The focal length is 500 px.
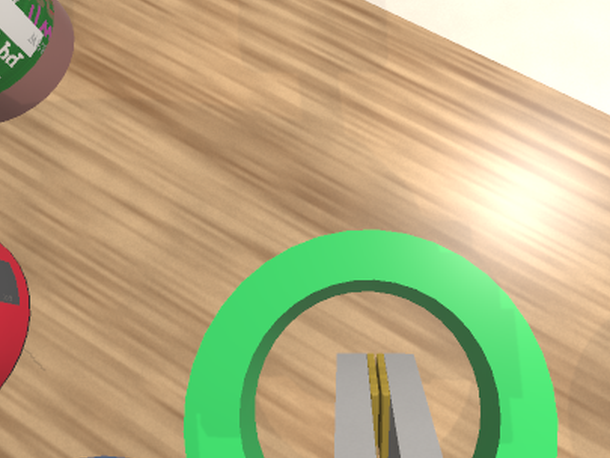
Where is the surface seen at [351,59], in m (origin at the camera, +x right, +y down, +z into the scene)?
(0.020, -0.070, 0.205)

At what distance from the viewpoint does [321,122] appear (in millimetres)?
198

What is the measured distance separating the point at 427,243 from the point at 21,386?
14.7 centimetres

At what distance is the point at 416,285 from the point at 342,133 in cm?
7.3

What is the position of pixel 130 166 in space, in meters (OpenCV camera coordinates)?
(-0.067, -0.024, 0.200)

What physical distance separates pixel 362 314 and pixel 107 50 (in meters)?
0.152

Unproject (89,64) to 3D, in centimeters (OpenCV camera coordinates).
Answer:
(-8.9, -6.9, 21.5)

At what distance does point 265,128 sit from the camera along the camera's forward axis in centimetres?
20.0

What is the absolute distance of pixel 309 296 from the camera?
0.158 m

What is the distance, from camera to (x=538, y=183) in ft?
0.601

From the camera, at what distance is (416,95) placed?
0.649 ft

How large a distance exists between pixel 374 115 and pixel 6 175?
145 mm

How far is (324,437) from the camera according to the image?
0.546 feet

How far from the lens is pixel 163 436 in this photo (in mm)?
172

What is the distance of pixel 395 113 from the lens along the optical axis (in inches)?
7.73

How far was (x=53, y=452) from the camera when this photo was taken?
174mm
